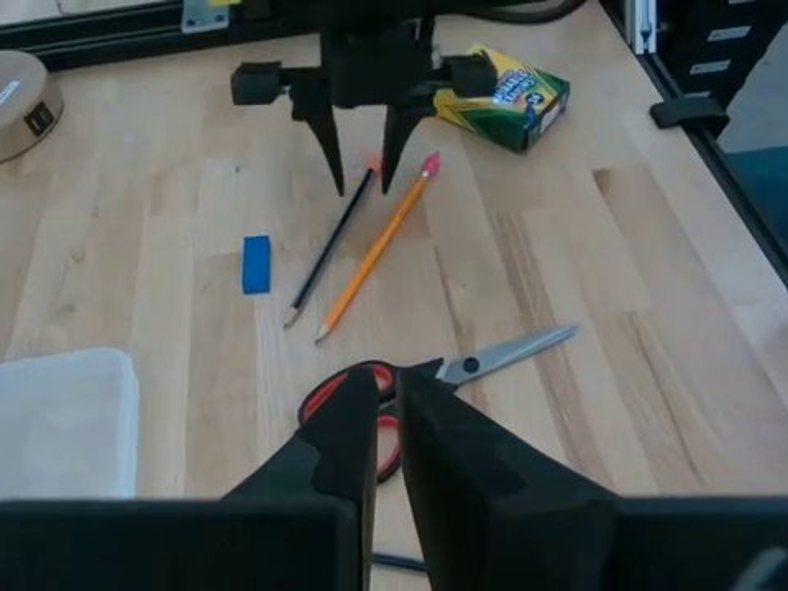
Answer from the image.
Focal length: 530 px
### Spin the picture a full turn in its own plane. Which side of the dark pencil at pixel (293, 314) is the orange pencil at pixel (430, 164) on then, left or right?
Right

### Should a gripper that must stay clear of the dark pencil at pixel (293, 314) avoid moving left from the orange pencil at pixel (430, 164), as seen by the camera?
Yes

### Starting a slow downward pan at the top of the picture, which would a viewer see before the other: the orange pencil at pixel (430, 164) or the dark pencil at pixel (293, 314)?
The orange pencil

